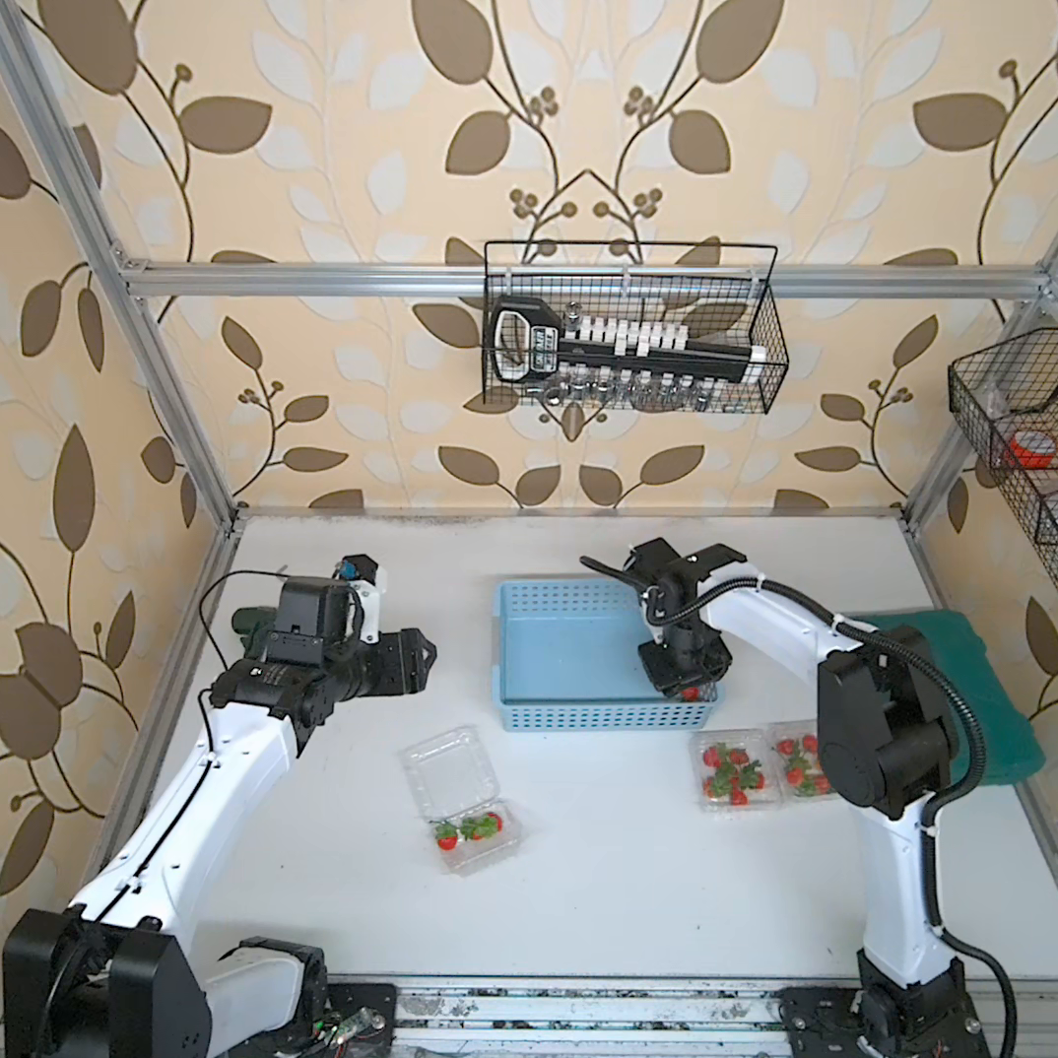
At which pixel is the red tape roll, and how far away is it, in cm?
(1028, 449), 82.9 cm
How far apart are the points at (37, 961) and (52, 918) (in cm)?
2.2
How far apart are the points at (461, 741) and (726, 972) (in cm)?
40.7
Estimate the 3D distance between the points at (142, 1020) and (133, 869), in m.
0.084
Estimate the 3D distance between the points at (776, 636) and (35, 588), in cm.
79.2
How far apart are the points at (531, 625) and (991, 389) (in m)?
0.665
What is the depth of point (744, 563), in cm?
73.4
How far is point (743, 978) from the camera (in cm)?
78.9
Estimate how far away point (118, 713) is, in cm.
98.9
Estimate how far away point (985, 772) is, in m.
0.514
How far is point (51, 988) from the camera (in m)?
0.401
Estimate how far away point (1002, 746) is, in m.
0.910
